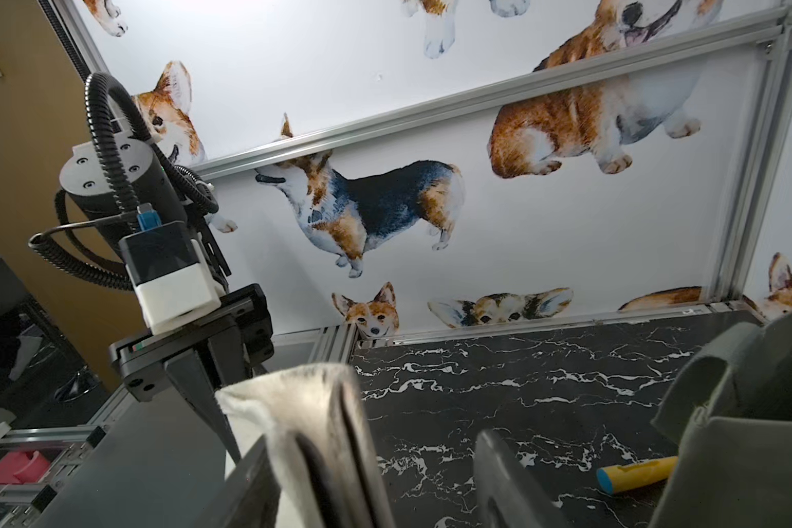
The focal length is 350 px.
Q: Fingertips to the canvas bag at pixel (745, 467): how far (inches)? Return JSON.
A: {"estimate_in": 10.0}
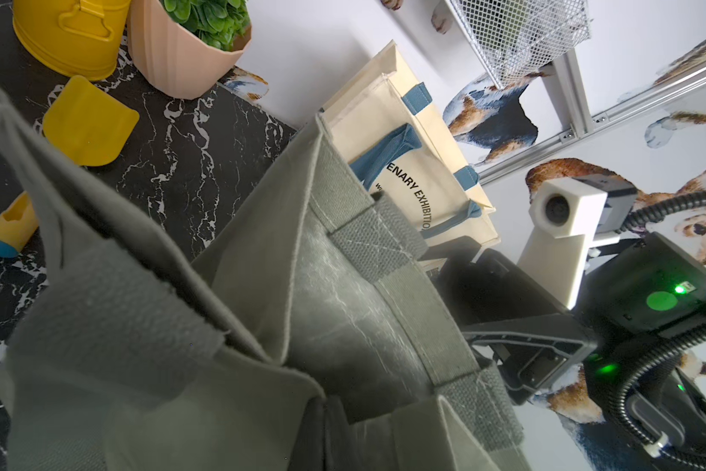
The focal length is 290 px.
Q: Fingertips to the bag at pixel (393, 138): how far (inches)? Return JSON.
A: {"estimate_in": 14.5}
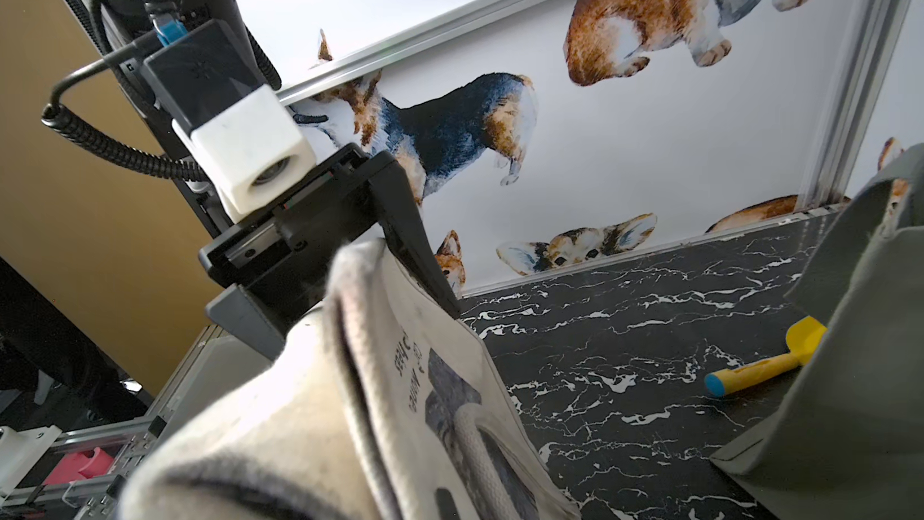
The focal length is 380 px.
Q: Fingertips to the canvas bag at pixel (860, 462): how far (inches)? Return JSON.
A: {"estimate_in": 15.4}
